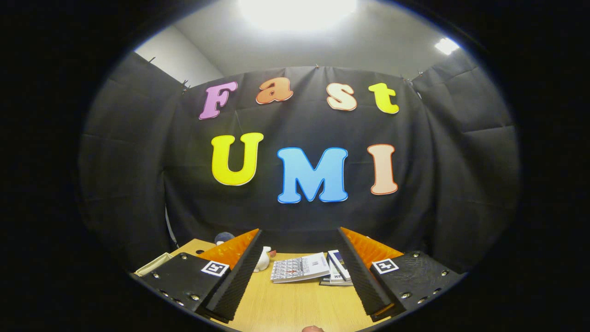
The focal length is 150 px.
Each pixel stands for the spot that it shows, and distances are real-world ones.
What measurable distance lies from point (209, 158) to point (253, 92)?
54.4 cm

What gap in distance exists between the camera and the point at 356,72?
0.767 m

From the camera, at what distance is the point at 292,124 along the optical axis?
0.769m

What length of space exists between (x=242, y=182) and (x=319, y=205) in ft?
1.400

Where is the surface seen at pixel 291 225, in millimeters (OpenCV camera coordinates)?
(-44, 323, 746)

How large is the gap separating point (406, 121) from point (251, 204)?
1068 mm

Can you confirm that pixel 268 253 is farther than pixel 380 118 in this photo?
No

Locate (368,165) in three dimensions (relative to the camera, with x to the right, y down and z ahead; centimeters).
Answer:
(36.0, -3.9, 72.5)

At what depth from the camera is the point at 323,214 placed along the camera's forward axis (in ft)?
2.408

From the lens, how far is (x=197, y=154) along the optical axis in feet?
2.626

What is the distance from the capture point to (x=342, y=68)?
0.780 meters

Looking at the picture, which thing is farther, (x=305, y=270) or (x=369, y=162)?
(x=369, y=162)

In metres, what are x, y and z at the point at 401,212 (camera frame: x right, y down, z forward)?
(0.578, 0.263, 0.691)

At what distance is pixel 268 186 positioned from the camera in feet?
2.503

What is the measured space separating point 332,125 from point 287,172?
1.219ft

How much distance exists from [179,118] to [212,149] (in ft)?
1.692

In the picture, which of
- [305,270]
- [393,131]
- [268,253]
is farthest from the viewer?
[393,131]

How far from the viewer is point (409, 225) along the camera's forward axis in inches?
26.14

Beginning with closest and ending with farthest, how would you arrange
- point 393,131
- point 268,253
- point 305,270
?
point 305,270
point 268,253
point 393,131

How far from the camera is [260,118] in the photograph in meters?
0.788

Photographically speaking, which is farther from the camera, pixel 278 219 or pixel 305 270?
pixel 278 219

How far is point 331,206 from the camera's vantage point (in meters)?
0.732

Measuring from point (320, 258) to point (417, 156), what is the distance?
0.809 meters
